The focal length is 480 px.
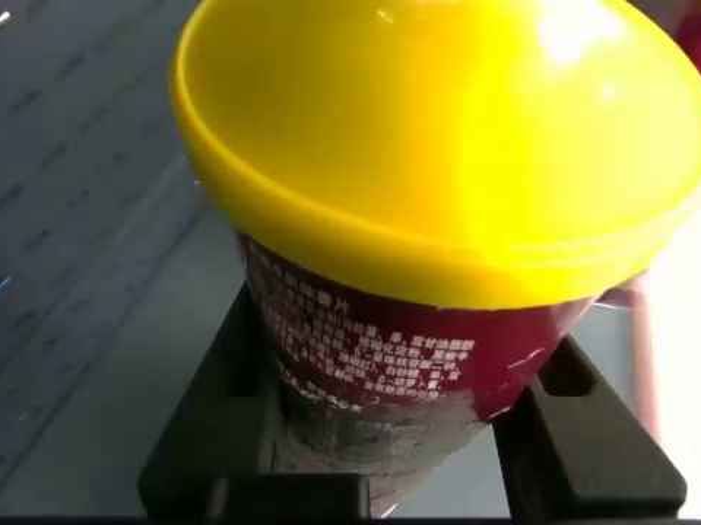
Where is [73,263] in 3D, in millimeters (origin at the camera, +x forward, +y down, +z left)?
(217, 1, 127)

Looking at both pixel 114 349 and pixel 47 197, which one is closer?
pixel 47 197

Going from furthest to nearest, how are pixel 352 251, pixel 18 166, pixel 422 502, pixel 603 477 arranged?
pixel 422 502
pixel 18 166
pixel 603 477
pixel 352 251

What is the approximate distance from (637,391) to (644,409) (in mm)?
11

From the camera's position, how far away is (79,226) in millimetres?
214

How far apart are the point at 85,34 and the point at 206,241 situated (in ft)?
0.457

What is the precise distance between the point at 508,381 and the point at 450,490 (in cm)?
17.8

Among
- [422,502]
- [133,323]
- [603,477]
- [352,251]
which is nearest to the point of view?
[352,251]

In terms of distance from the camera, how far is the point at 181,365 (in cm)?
24.9

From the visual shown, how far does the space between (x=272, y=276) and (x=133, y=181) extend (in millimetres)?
215

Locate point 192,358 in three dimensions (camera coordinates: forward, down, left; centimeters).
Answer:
(25.2, 5.1, 8.4)

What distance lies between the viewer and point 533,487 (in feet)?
0.246

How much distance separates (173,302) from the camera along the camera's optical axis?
27.2 cm

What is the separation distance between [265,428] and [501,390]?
0.115ft

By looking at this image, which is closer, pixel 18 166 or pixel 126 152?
pixel 18 166

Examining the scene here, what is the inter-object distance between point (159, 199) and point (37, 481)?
0.490 ft

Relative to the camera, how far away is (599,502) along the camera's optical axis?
0.063 m

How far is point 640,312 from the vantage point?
297 mm

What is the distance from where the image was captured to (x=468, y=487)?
22.2cm

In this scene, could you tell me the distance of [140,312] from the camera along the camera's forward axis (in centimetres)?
26.5

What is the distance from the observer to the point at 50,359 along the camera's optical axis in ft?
0.714

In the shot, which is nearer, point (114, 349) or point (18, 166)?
point (18, 166)

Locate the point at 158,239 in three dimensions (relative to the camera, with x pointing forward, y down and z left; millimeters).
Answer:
(275, -13, 111)
